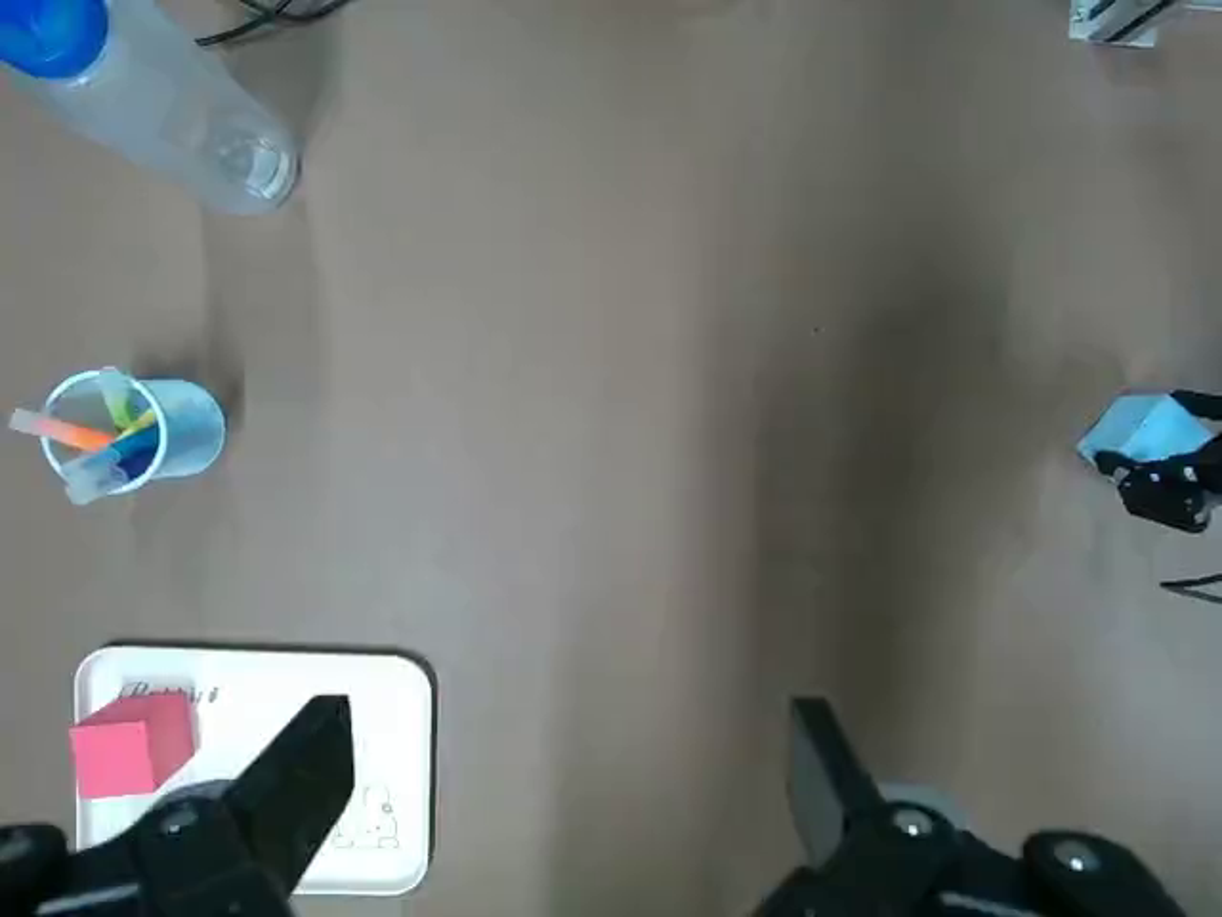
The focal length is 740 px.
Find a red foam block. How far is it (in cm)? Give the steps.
Pixel: (138, 740)
Edges: (127, 697), (140, 793)
Apparent size = √((140 − 127)² + (793 − 697)²) = 97 px
Real size ≈ 8.1 cm
Depth = focal length × real size / apparent size = 740 × 8.1 / 97 = 61.8 cm
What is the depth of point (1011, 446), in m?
0.654
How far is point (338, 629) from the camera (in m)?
0.646
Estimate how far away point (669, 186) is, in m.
0.621
